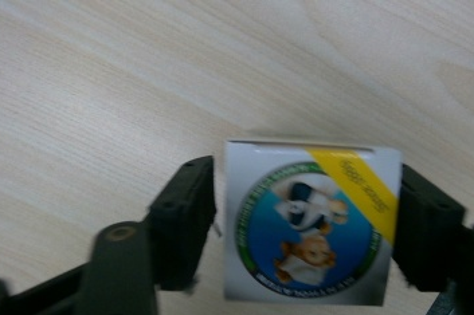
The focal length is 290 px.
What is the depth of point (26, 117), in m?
0.139
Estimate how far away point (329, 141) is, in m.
0.136
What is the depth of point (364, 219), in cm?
7.7
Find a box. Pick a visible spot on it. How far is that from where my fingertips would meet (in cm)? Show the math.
Where the fingertips would meet: at (289, 177), depth: about 11.2 cm
Box: at (312, 201), depth: about 8.8 cm
Forward = object depth - fingertip depth = 8.8 - 11.2 = -2.4 cm
Right of the fingertips: about 0.5 cm
Down from the fingertips: about 0.6 cm
Distance = sqrt(forward^2 + right^2 + down^2) = sqrt((-2.4)^2 + 0.5^2 + 0.6^2) = 2.5 cm
